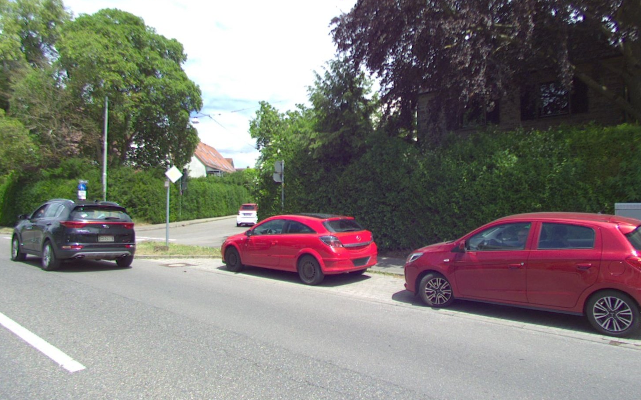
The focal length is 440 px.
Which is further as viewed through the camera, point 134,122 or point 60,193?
point 134,122

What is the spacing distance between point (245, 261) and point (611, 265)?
7.28 m

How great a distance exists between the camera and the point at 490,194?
417 inches

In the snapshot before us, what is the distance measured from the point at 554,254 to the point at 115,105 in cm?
3143

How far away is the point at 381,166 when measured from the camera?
42.4 ft

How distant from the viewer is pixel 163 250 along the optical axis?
1382 cm

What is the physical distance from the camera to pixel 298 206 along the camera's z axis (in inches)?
592

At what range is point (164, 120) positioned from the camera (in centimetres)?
3252

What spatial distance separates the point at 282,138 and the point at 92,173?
19.7 metres

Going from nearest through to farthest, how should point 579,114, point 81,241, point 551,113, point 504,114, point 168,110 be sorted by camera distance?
point 81,241, point 579,114, point 504,114, point 551,113, point 168,110

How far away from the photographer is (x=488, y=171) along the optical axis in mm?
10883

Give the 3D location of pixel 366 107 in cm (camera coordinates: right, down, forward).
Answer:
(149, -294, 1414)

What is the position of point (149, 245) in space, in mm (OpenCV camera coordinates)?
(-3831, 987, 9909)

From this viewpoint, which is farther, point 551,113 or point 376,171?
point 551,113

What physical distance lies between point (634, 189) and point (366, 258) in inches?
214

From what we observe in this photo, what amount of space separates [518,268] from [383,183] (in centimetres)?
695

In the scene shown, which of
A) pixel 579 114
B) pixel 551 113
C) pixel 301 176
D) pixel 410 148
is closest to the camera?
pixel 410 148

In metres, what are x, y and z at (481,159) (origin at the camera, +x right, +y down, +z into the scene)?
(4.05, -1.00, 10.85)

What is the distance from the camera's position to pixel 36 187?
1222 inches

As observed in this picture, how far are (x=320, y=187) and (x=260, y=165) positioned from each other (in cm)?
355

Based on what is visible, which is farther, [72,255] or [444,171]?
[444,171]

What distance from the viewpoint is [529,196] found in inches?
394

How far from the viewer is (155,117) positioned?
103 ft
